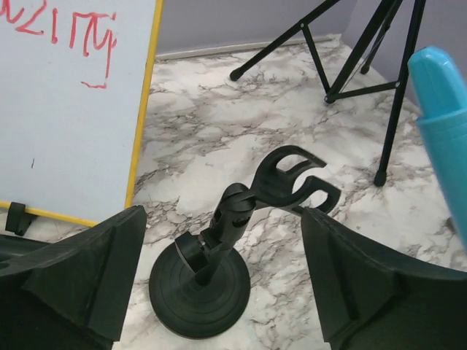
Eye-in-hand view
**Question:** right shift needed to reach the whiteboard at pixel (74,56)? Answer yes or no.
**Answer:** No

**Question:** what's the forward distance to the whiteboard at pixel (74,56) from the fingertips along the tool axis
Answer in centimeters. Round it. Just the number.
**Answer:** 17

